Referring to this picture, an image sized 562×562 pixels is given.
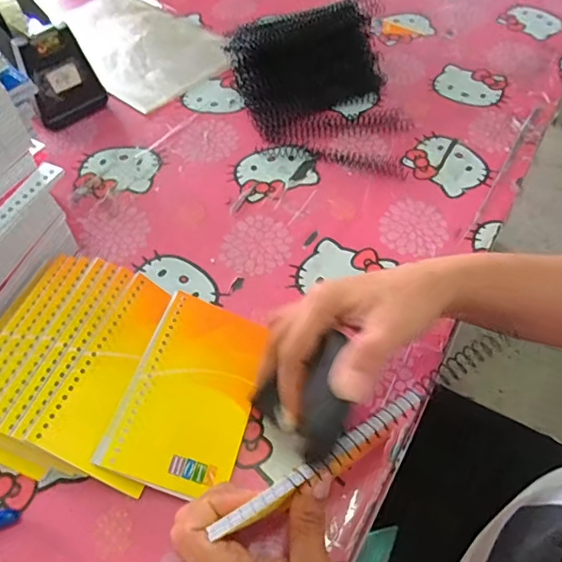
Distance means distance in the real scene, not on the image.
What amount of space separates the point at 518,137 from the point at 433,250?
0.186 m

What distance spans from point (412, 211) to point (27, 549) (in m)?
0.396

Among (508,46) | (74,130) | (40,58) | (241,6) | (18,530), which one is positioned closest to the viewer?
(18,530)

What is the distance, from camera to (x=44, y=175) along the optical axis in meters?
0.319

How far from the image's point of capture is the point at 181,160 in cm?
49.8

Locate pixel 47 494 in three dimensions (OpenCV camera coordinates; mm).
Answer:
(-152, 139, 314)

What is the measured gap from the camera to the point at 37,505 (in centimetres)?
31.1

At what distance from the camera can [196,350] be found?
348 millimetres

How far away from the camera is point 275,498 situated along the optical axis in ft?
0.782

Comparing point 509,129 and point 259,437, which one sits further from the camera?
point 509,129

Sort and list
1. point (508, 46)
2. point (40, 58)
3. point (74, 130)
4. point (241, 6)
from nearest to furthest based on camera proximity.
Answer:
1. point (40, 58)
2. point (74, 130)
3. point (508, 46)
4. point (241, 6)

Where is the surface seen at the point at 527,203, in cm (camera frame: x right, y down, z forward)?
(82.2, -25.9, 159.5)

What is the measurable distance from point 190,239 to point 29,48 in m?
0.248

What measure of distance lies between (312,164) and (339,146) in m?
0.038

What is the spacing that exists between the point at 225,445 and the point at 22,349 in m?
0.147

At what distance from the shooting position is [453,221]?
0.446 metres

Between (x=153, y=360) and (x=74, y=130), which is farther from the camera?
(x=74, y=130)

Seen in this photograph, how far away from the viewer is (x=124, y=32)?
63.4 cm

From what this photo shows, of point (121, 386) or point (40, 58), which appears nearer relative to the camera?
point (121, 386)

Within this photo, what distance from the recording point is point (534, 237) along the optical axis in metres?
1.531

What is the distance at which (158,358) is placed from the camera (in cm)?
33.6

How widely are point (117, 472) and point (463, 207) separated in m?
0.366

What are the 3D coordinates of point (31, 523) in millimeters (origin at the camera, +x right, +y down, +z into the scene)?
(-157, 153, 304)
